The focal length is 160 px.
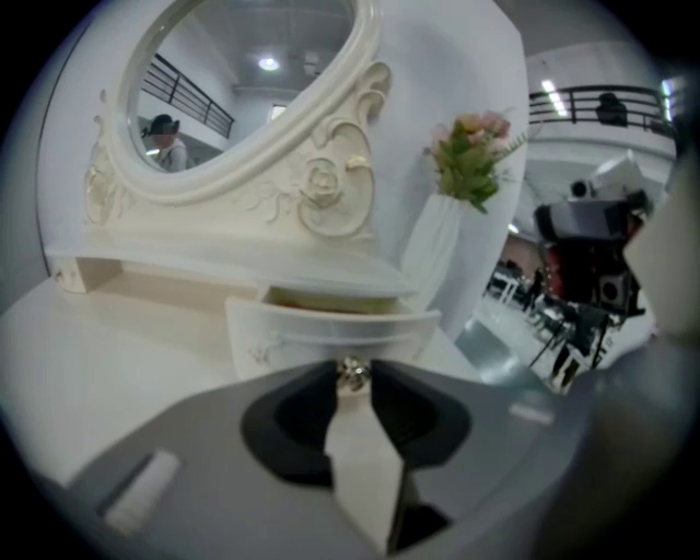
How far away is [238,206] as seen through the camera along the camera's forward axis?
8.22 inches

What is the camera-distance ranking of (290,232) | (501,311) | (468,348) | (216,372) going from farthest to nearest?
(501,311) → (468,348) → (290,232) → (216,372)

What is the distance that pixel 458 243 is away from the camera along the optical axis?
0.364 meters

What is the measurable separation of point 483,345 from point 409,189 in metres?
2.845

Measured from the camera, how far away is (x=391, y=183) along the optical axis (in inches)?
10.75

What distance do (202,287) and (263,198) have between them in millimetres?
157

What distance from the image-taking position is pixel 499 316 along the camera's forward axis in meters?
2.670

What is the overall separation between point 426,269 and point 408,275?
2.6cm

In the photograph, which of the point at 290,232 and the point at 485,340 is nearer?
the point at 290,232

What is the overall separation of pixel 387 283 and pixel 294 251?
0.127m

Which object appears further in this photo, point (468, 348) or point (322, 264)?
point (468, 348)

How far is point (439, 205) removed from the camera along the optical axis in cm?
19.6

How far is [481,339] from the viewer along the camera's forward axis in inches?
82.58

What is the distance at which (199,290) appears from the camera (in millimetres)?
186

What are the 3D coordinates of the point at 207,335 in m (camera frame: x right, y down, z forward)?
(-0.175, 0.067, 0.158)

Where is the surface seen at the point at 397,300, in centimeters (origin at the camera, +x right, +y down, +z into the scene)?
(5.4, 2.3, 18.7)

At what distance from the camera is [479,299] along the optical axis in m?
0.491

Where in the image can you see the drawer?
(327,325)
